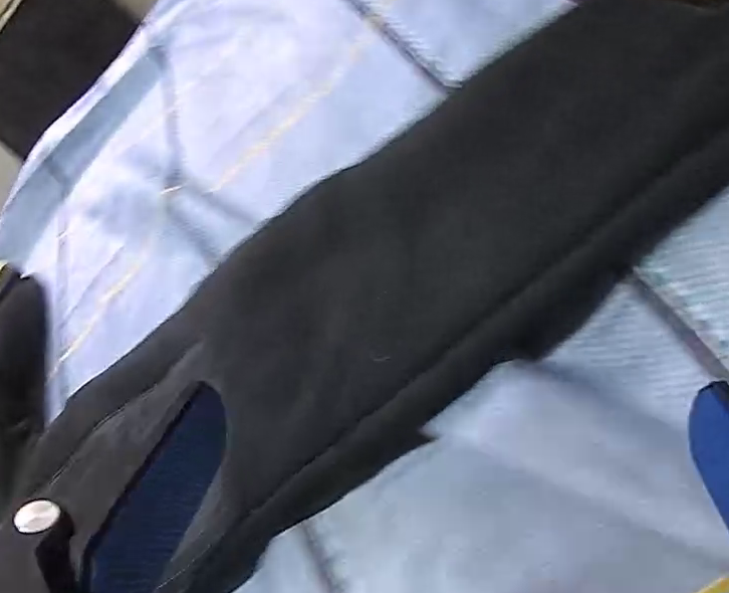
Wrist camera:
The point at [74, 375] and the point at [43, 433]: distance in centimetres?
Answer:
Estimated: 5.3 cm.
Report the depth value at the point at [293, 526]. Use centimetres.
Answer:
Around 21.0 cm.
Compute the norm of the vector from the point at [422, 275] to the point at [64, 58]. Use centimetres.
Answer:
Around 136.2 cm, point to point.
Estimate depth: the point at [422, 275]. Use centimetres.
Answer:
About 19.9 cm.
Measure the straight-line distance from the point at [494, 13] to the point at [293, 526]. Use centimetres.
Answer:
Close to 22.0 cm.
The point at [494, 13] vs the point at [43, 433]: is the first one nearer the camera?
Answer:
yes
